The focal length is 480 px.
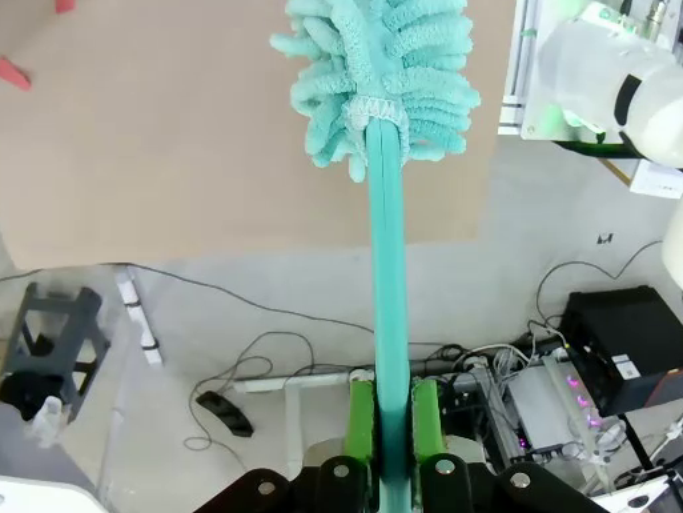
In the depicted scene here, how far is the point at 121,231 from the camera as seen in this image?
52.5cm

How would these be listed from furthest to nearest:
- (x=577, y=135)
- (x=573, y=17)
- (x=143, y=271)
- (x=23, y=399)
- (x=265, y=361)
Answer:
(x=265, y=361) → (x=143, y=271) → (x=23, y=399) → (x=577, y=135) → (x=573, y=17)

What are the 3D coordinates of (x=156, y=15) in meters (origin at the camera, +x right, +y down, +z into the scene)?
(-0.176, -0.224, 0.392)

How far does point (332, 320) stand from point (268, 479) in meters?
1.755

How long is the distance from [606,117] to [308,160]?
0.342 metres

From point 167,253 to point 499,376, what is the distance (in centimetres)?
177.4

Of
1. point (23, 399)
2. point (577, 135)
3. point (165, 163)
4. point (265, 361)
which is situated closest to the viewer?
point (165, 163)

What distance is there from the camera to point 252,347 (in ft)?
6.236

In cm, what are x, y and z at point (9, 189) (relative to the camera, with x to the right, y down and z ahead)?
(-39.1, -8.0, 47.2)

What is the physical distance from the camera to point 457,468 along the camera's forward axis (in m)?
0.101

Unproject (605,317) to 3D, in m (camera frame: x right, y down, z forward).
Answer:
(1.064, 0.244, 1.748)

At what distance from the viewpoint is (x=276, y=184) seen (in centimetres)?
51.2

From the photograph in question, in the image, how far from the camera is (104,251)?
1.759ft

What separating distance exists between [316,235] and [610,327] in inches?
63.79

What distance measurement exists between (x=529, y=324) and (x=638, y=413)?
1.463m

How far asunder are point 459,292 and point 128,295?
1.241 m

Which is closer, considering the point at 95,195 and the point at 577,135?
the point at 95,195

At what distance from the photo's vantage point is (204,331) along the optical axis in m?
1.836

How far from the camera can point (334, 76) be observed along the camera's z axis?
0.140 m

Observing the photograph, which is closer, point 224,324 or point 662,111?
point 662,111

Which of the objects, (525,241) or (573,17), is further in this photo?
(525,241)

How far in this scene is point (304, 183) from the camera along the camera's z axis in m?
0.515

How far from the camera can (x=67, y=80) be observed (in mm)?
414
